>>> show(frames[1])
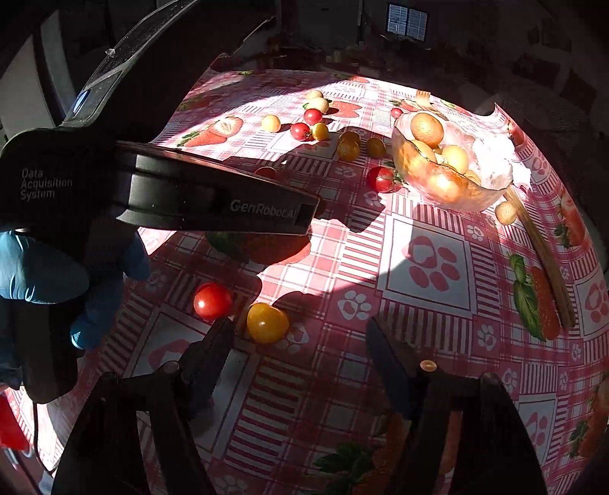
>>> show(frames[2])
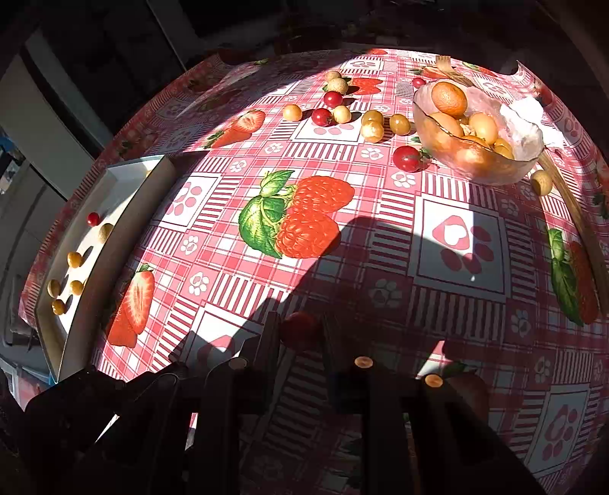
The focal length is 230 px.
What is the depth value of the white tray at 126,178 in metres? Approximately 0.29 m.
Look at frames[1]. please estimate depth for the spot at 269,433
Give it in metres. Approximately 0.09 m.
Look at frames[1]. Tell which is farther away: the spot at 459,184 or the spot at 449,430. The spot at 459,184.
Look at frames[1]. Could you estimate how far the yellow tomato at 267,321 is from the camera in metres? Approximately 0.11 m.
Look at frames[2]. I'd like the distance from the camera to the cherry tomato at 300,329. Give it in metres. Approximately 0.11 m.
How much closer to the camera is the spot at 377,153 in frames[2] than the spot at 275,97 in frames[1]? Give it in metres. 0.14 m.
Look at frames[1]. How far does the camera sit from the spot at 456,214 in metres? Approximately 0.17 m.
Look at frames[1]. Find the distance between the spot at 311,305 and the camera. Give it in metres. Approximately 0.13 m.
